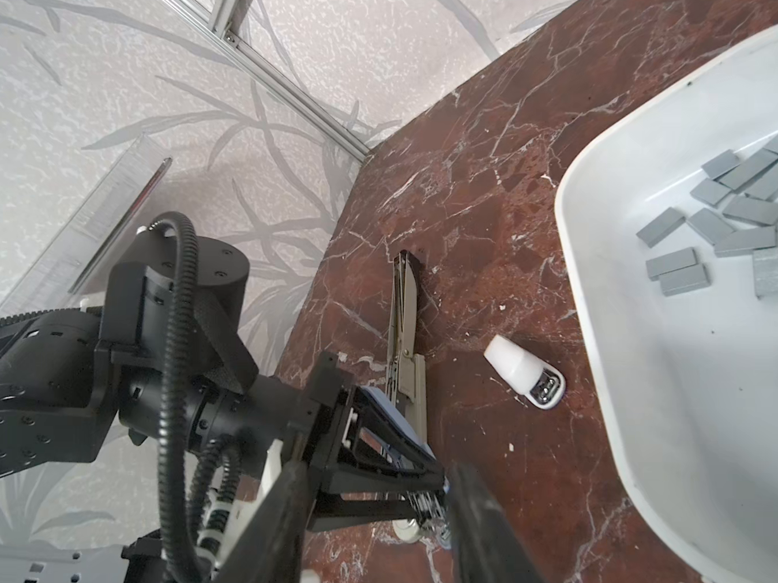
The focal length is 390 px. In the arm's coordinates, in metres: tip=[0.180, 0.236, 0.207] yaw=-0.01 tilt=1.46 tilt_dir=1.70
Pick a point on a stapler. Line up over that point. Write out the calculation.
Stapler: at (404, 323)
Where the gripper would land: below the picture
Offset right in the picture: about -0.140 m
Offset up in the picture: about 0.255 m
Picture right, in the arm's axes = (cos(yaw), sin(yaw)) = (cos(-0.01), sin(-0.01)) = (1.000, -0.010)
Picture up, in the arm's axes = (-sin(yaw), cos(yaw)) = (0.010, 1.000)
Move = offset right * picture right + offset up * picture up = -0.140 * (1.000, -0.010) + 0.255 * (0.010, 1.000) = (-0.137, 0.256) m
Goal = tip + move = (0.180, 0.236) + (-0.137, 0.256) = (0.043, 0.492) m
Distance to move = sqrt((-0.137)^2 + 0.256^2) = 0.290 m
Already lined up (within 0.02 m)? 0.290 >= 0.02, so no
